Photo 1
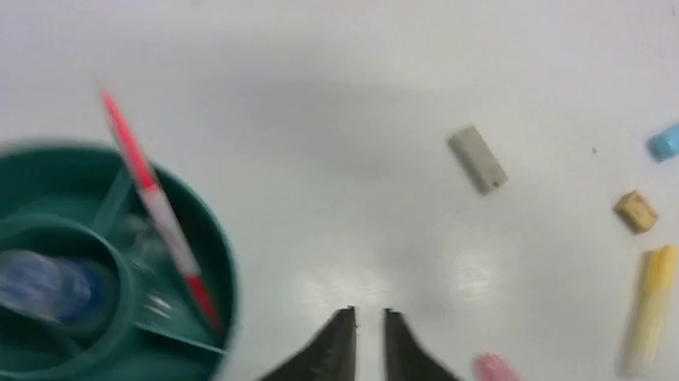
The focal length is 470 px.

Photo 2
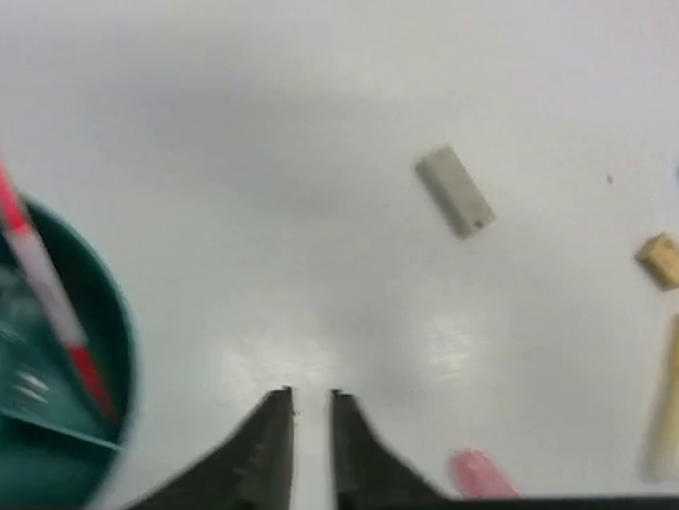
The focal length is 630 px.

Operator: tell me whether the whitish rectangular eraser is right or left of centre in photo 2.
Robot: Right
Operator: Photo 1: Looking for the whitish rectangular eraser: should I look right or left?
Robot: Right
